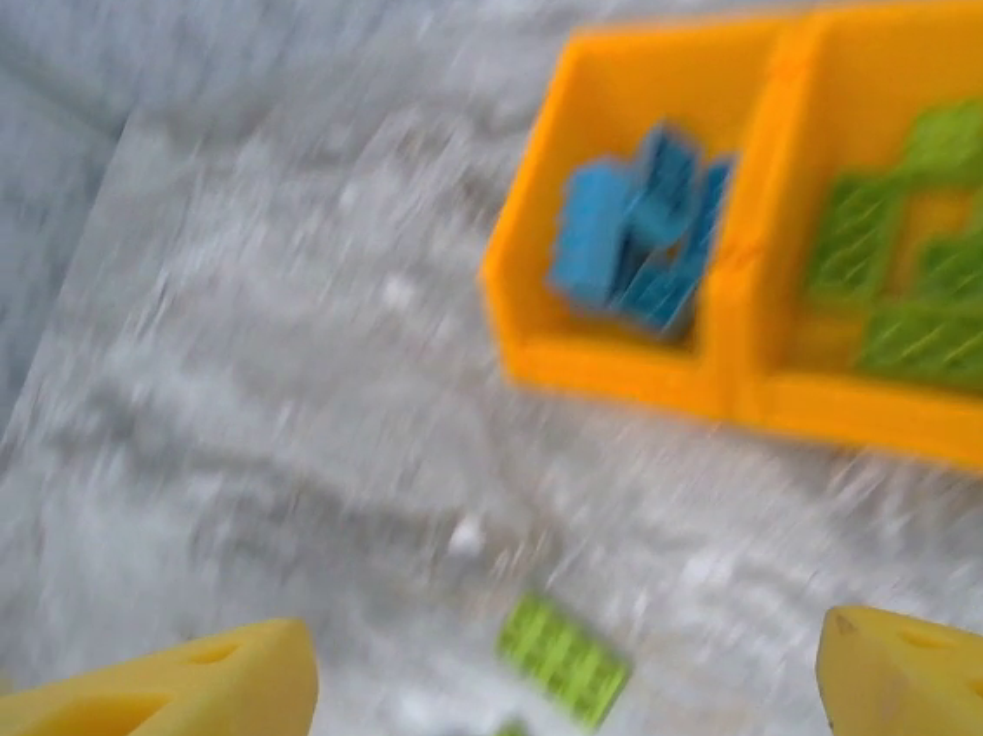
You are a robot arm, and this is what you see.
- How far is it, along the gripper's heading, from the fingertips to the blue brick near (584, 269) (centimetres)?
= 25.5
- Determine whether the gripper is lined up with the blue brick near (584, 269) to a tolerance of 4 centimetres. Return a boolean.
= true
